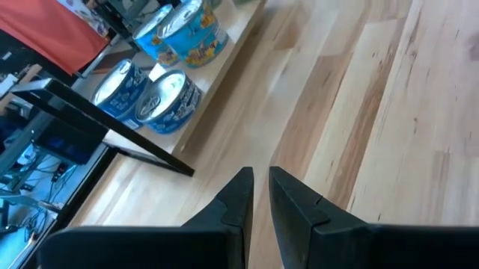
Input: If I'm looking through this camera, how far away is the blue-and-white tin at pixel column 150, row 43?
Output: 39.2 centimeters
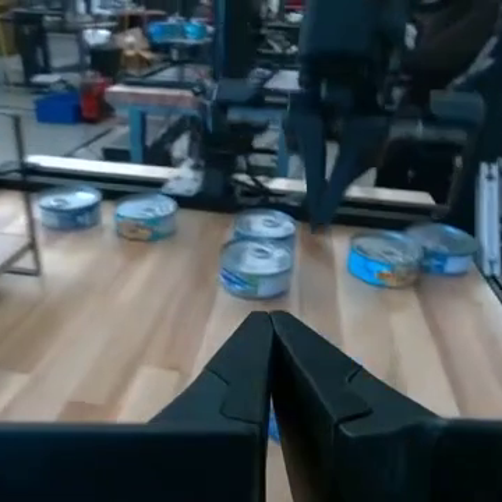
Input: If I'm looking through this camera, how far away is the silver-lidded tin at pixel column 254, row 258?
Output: 50.5 centimeters
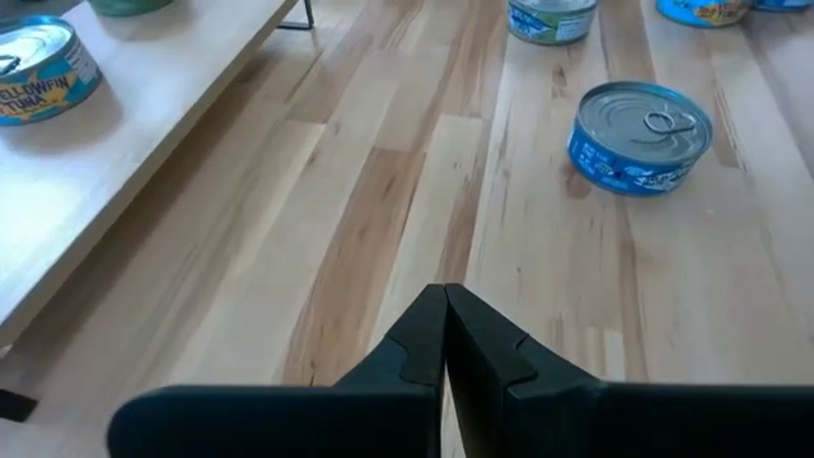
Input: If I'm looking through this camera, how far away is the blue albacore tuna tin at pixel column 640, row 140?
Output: 26.6 centimeters
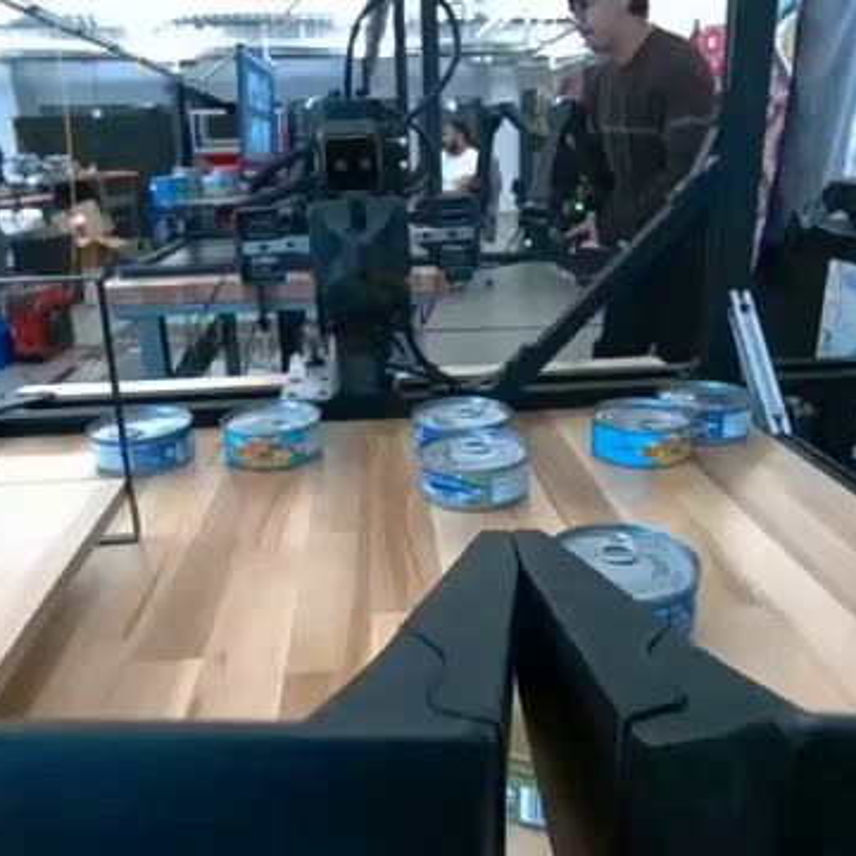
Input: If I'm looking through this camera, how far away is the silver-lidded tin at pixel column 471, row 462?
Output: 56.6 centimeters
